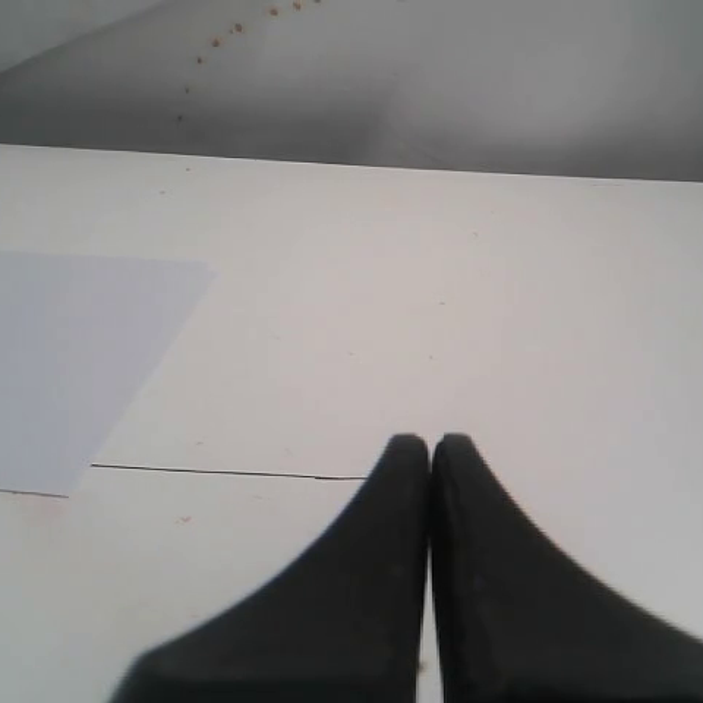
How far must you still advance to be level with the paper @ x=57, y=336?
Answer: 0.308 metres
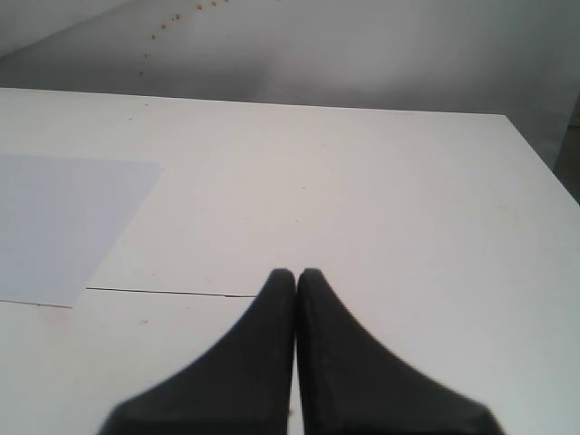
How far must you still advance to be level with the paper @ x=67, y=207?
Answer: 0.308 metres
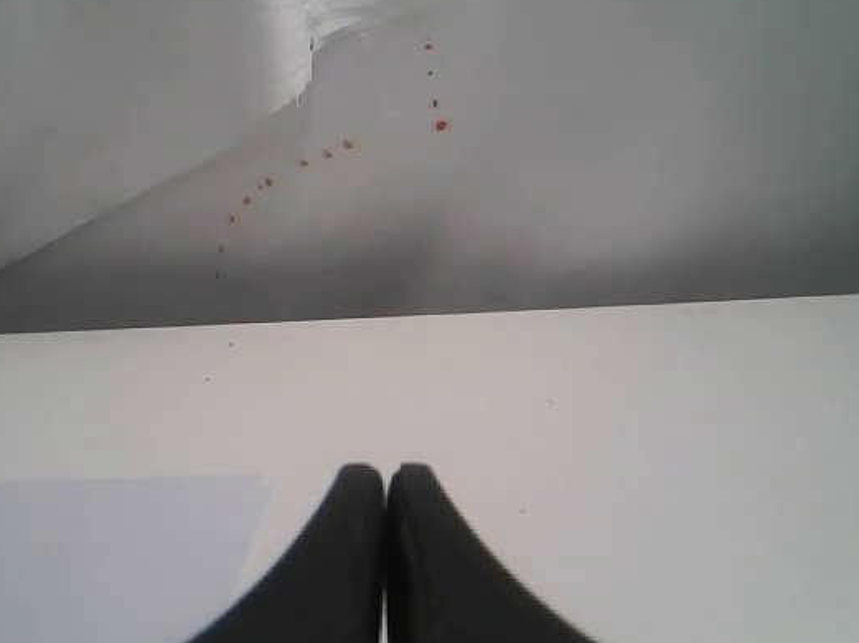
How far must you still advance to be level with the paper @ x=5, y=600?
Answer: 0.288 metres
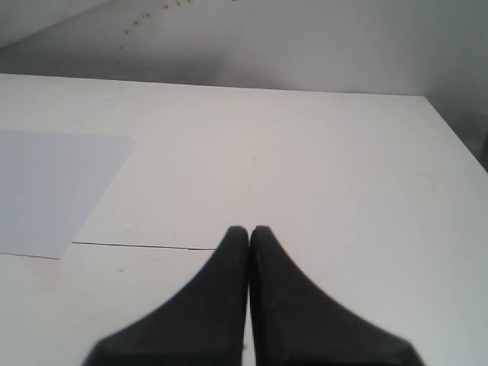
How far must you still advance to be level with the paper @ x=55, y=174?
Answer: 0.308 metres
